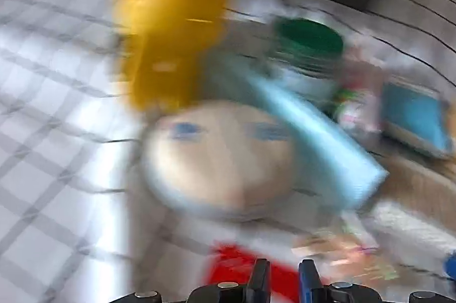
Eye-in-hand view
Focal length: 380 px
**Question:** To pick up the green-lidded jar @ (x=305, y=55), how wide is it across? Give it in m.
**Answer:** Around 0.057 meters across.

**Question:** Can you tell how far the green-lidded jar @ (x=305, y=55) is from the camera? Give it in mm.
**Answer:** Its depth is about 277 millimeters.

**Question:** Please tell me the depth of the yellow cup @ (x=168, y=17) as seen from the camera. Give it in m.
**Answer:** 0.232 meters from the camera.

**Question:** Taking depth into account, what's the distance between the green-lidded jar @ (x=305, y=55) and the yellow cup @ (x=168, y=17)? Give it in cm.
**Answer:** About 10.6 centimeters.

